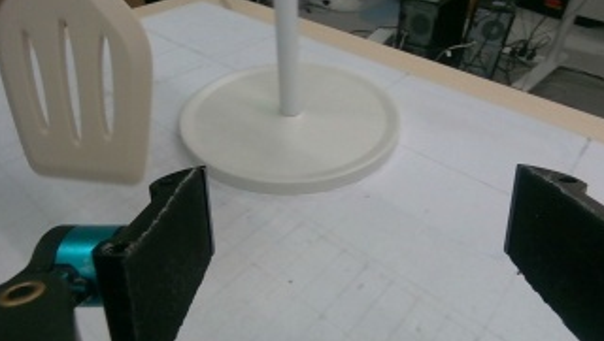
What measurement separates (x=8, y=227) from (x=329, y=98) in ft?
0.94

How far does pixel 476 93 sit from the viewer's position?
1.513 feet

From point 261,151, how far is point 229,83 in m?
0.13

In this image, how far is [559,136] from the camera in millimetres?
383

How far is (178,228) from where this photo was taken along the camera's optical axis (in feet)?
0.28

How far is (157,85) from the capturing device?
0.46m

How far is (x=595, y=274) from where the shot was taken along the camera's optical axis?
7.1 cm

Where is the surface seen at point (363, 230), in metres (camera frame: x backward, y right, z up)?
(-0.294, 0.044, -0.043)

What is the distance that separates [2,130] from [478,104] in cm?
47.1

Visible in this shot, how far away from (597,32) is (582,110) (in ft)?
3.31

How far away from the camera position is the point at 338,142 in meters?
0.36

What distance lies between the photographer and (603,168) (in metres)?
0.35

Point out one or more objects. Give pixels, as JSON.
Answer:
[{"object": "pale blade", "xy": [74, 102]}]

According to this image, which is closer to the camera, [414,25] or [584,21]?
[414,25]

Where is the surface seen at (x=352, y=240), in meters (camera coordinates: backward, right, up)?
(-0.288, 0.036, -0.049)

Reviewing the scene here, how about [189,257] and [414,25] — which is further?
[414,25]

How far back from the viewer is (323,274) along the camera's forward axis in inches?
10.45

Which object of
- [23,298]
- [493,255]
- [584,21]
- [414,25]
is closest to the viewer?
[23,298]
